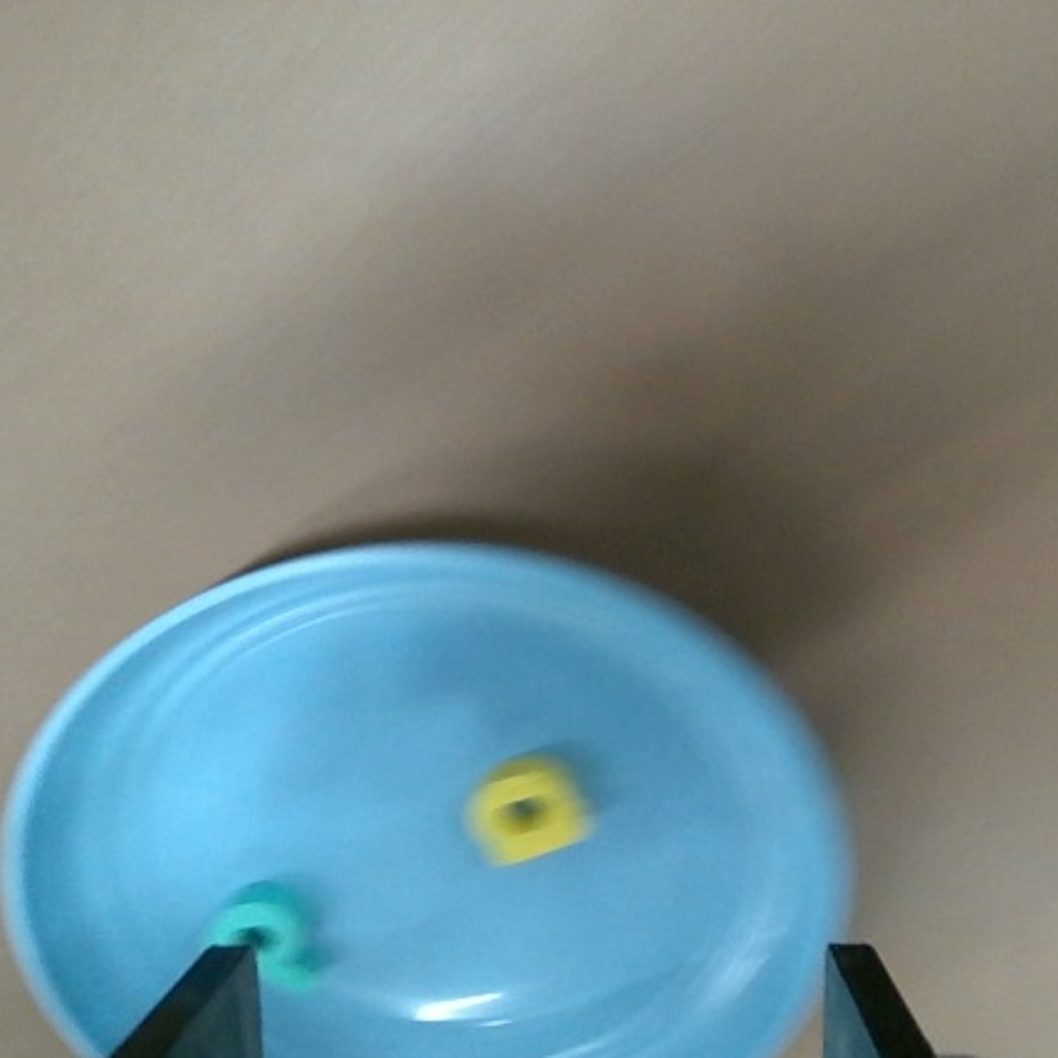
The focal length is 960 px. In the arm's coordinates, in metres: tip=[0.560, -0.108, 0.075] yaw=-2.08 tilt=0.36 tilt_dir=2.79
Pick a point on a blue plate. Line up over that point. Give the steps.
Blue plate: pixel (503, 1019)
Where the gripper would land: (543, 728)
Offset right in the picture ≈ -0.016 m
Offset up in the picture ≈ -0.094 m
Picture right, in the arm's axes = (cos(yaw), sin(yaw)) = (cos(-2.08), sin(-2.08)) = (-0.487, -0.873)
Picture up, in the arm's axes = (-sin(yaw), cos(yaw)) = (0.873, -0.487)
Move = offset right × picture right + offset up × picture up = -0.016 × (-0.487, -0.873) + (-0.094) × (0.873, -0.487) = (-0.074, 0.060) m
New position = tip + move = (0.560, -0.108) + (-0.074, 0.060) = (0.486, -0.048) m
Distance to move = √((-0.074)² + 0.060²) = 0.095 m
Already lined up (within 0.02 m)? 0.095 ≥ 0.02, so no
